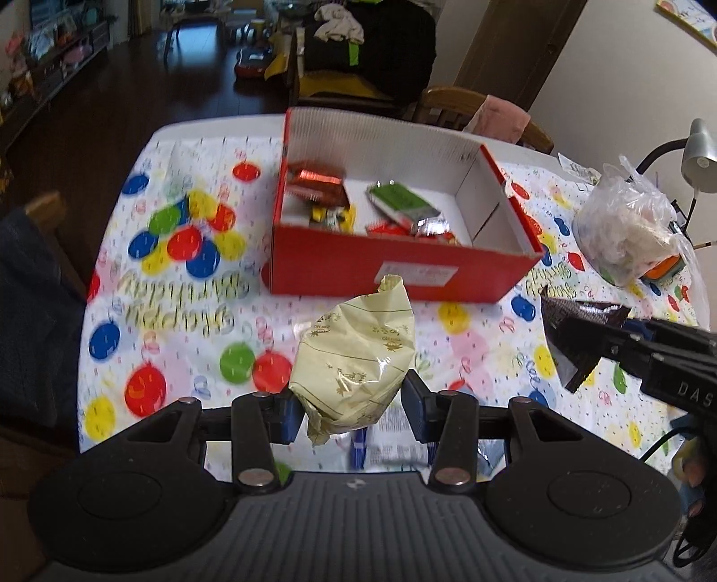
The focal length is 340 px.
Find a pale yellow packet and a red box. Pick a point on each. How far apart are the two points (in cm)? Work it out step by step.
Pale yellow packet: at (354, 356), depth ≈ 13.5 cm
Red box: at (444, 166), depth ≈ 46.4 cm
Offset in the image plane ≈ 25.8 cm
Depth offset = 46.4 − 13.5 = 32.9 cm
Total distance = √(offset in the image plane² + depth offset²) = √(25.8² + 32.9²) = 41.8 cm
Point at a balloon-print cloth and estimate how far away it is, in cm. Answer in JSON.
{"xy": [183, 316], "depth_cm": 30.9}
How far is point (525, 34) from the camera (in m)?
1.612
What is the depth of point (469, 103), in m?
0.815
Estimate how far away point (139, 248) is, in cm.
33.7
